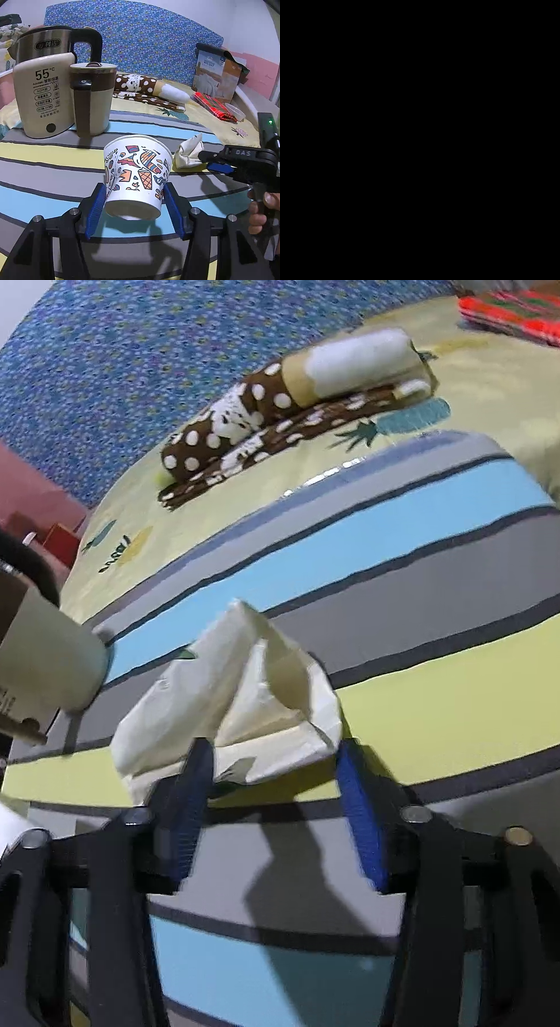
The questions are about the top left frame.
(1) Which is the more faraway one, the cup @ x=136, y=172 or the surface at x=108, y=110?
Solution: surface at x=108, y=110
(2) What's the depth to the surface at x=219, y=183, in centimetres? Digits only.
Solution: 21.5
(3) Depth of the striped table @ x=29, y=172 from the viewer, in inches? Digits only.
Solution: 5.9
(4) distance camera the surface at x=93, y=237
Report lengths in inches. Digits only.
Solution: 4.3
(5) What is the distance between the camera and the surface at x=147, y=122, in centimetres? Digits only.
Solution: 33.7
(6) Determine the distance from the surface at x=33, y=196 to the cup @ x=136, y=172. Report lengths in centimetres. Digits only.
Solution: 15.0
